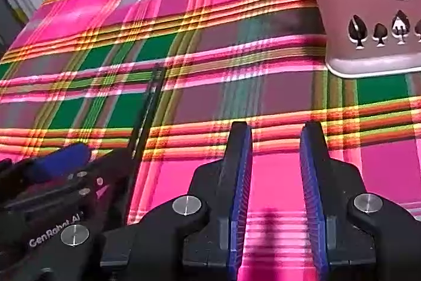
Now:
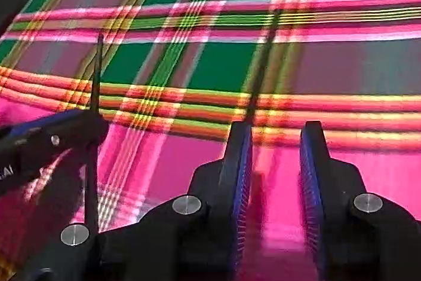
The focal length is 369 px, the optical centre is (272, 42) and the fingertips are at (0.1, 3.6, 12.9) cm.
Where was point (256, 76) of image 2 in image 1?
[150, 115]
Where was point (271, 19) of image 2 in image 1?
[163, 73]
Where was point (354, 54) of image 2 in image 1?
[218, 92]
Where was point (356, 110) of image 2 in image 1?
[214, 130]
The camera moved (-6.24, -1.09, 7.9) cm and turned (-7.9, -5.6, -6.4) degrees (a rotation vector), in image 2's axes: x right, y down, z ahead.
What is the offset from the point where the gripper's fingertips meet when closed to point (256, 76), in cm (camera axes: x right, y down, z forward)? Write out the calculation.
In image 1: (150, 115)
Lens distortion: too large to triangulate
Estimated depth ≈ 21.0 cm
Right of the camera = (x - centre x) × depth / focal length = (256 - 272) × 21.0 / 369 = -0.9 cm
Down from the camera = (y - centre y) × depth / focal length = (76 - 42) × 21.0 / 369 = 1.9 cm
Offset = (right, down, depth) - fingertips = (-0.9, 1.9, 21.0) - (0.1, 3.6, 12.9) = (-1.0, -1.7, 8.1) cm
Between the fingers? no
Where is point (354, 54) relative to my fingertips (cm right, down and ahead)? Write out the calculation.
In image 1: (218, 92)
Lens distortion: small
Corrected for the turn = (218, 92) rotated by (7.9, 5.6, 6.4) degrees = (252, 36)
Disparity in x = 252 - 354 = -102 px
Pixels from centre = 252 - 272 = -20 px
Depth = (focal length × move right - pixels from centre × move ahead) / disparity = (369 × (-6.24) - (-20) × 7.9) / (-102) = (-2302.56 - (-158)) / (-102) = -2144.56 / (-102) = 21.0 cm
Right of the camera = (x - centre x) × depth / focal length = (354 - 272) × 21.0 / 369 = 4.7 cm
Down from the camera = (y - centre y) × depth / focal length = (54 - 42) × 21.0 / 369 = 0.7 cm
Offset = (right, down, depth) - fingertips = (4.7, 0.7, 21.0) - (0.1, 3.6, 12.9) = (4.6, -2.9, 8.1) cm
Between the fingers? no
